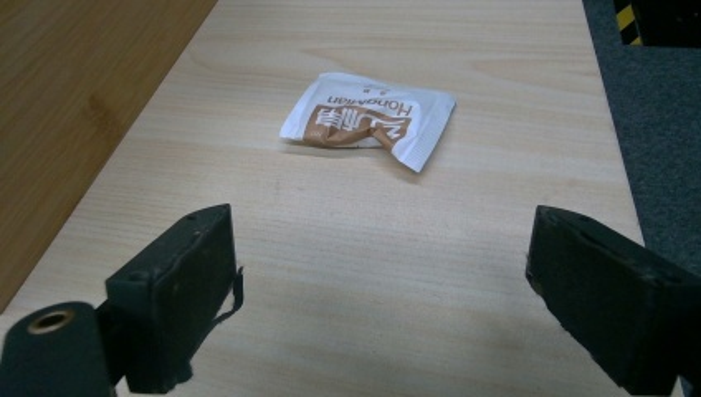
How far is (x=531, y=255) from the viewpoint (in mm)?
90

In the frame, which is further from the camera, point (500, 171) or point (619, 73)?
point (619, 73)

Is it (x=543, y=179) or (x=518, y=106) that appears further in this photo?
(x=518, y=106)

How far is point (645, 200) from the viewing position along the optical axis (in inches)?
31.27

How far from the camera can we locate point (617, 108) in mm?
940

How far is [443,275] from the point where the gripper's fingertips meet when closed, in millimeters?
33

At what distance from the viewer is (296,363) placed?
4.48 inches

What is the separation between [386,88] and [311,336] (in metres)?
0.114

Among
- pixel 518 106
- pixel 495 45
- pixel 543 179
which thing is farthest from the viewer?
pixel 495 45

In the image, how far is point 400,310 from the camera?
12.0 cm

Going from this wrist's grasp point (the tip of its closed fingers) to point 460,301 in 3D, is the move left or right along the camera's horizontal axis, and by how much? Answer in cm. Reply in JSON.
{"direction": "right", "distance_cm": 2.8}

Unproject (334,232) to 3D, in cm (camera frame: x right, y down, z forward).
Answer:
(-0.6, 1.3, 13.7)

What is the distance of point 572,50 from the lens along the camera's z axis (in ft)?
0.585

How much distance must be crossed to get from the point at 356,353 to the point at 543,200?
0.089m

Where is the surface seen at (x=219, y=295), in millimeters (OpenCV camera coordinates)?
(-29, 22, 81)

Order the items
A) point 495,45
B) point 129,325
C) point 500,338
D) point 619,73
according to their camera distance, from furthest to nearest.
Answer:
point 619,73
point 495,45
point 500,338
point 129,325

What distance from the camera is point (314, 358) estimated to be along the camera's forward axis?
11.4 cm

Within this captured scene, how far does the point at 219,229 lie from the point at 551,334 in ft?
0.339

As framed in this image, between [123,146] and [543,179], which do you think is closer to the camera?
[543,179]

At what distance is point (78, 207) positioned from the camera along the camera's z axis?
154mm

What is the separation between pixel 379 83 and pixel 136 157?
121 millimetres

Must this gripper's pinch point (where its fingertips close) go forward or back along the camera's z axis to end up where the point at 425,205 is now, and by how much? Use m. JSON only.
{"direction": "forward", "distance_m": 0.027}

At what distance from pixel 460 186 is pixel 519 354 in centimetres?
6.3

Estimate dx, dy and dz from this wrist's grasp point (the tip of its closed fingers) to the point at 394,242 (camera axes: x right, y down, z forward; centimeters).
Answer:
(0.8, 1.0, 2.0)

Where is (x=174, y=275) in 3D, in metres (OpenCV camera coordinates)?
(-0.031, 0.014, 0.064)

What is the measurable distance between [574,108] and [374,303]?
4.88 inches

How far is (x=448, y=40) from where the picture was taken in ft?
0.626
